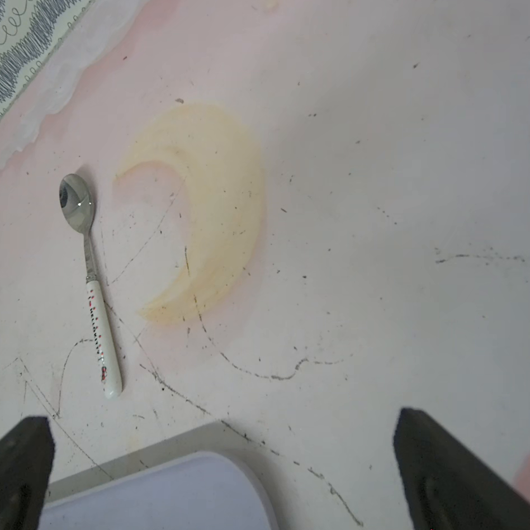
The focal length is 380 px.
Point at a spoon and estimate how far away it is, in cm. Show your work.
Location: (76, 199)
Opposite edges: (71, 174), (113, 398)
Apparent size = sqrt((113 - 71)^2 + (398 - 174)^2) = 228 px
Actual size ≈ 17.4 cm
Depth = focal length * actual size / apparent size = 380 * 17.4 / 228 = 29.0 cm
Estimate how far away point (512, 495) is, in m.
0.066
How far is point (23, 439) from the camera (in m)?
0.085
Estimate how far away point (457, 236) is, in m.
0.168
